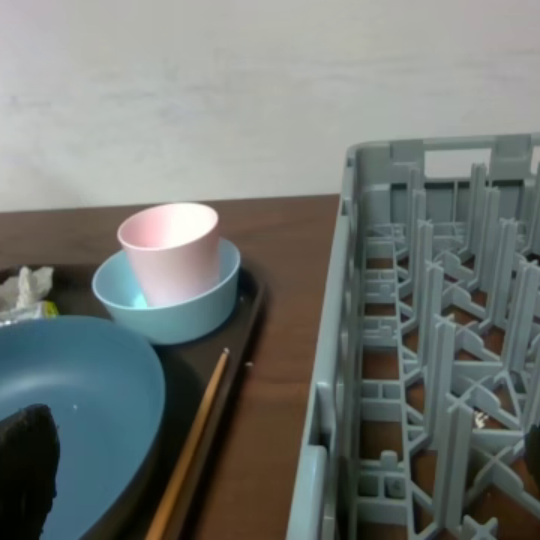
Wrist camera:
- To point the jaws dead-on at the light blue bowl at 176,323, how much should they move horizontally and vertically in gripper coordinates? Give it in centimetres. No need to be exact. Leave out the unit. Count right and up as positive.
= [-8, -12]
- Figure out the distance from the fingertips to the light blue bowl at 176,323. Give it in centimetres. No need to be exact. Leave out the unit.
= 28
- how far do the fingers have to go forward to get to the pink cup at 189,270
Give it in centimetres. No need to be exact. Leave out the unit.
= 25
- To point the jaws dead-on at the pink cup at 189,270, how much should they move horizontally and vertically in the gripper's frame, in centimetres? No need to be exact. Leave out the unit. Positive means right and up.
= [-7, -8]
